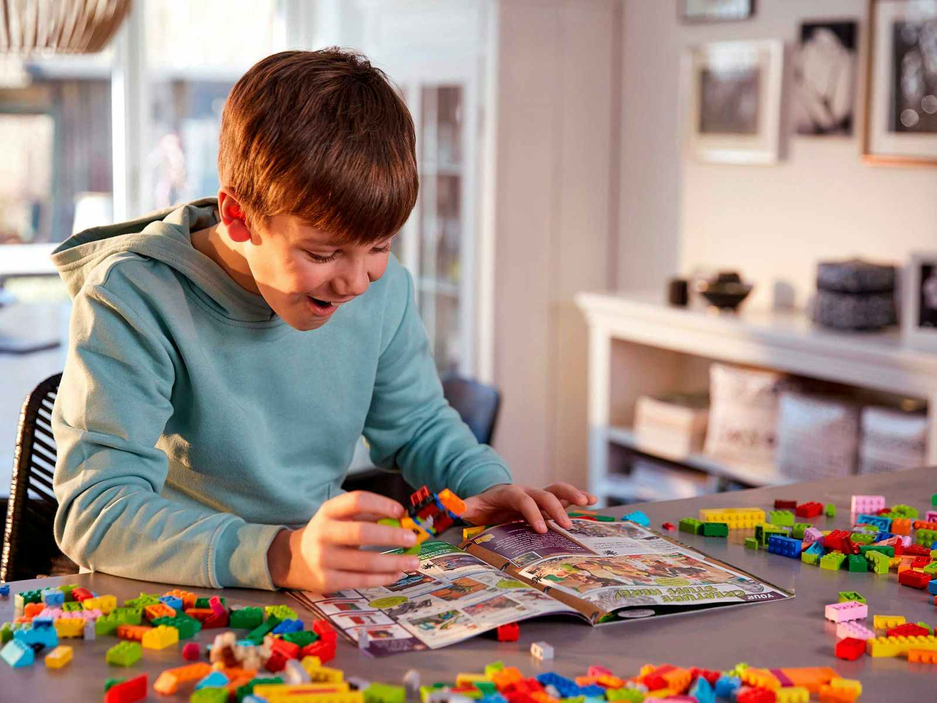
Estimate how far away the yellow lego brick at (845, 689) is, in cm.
93.8
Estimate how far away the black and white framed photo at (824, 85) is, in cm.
329.3
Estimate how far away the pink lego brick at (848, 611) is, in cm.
110.5
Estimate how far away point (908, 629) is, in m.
1.064
